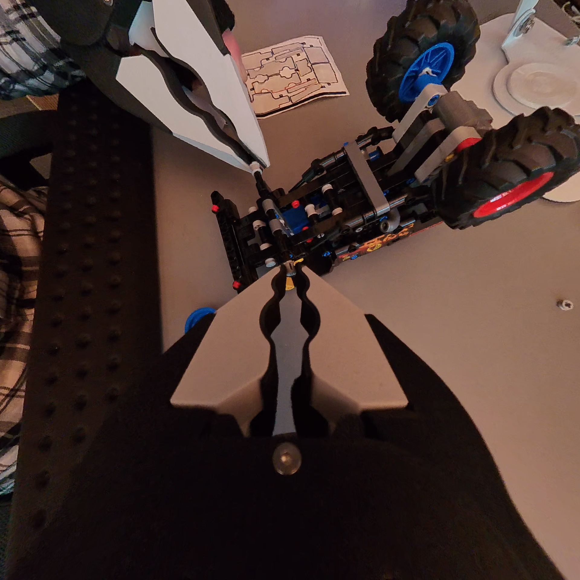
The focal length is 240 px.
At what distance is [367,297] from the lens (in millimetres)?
203

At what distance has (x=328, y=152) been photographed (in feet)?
0.822

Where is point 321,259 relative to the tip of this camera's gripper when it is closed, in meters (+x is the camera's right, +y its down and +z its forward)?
(0.023, -0.008, 0.029)

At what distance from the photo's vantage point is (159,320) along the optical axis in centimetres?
20.9

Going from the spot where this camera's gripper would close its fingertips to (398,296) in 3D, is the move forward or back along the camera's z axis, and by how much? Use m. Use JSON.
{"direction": "forward", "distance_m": 0.049}

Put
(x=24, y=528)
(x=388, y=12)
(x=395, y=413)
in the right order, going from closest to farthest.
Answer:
(x=395, y=413)
(x=24, y=528)
(x=388, y=12)

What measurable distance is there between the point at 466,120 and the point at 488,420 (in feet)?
0.624

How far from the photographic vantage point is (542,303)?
19.1 cm

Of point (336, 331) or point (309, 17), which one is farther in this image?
point (309, 17)

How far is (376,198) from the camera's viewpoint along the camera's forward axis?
14.6 centimetres

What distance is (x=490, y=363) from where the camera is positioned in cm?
18.1

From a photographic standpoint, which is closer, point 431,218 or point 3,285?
point 431,218

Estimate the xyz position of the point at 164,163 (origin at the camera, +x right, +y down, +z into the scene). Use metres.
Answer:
(-0.134, -0.136, 0.260)

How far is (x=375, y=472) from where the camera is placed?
47 mm

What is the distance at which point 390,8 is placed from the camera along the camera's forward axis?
1.017 feet

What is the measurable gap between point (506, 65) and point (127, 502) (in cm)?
44.1

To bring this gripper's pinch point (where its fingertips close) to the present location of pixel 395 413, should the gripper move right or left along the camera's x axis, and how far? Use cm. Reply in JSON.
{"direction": "right", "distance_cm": 2.6}

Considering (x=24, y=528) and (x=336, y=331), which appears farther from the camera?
(x=24, y=528)

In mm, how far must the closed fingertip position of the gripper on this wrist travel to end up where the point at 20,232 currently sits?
295

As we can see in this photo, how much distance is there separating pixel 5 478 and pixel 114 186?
1.107ft

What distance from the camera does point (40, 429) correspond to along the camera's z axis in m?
0.169

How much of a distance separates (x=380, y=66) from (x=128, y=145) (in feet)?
0.793

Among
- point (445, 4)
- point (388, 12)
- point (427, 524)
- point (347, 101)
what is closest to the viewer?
point (427, 524)

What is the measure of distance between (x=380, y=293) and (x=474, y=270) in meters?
0.081

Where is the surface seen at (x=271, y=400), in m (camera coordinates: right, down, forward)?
(-0.014, 0.083, 0.183)

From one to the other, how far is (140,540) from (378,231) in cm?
17.1

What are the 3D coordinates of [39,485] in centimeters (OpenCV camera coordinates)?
(-16.4, 12.8, 15.9)
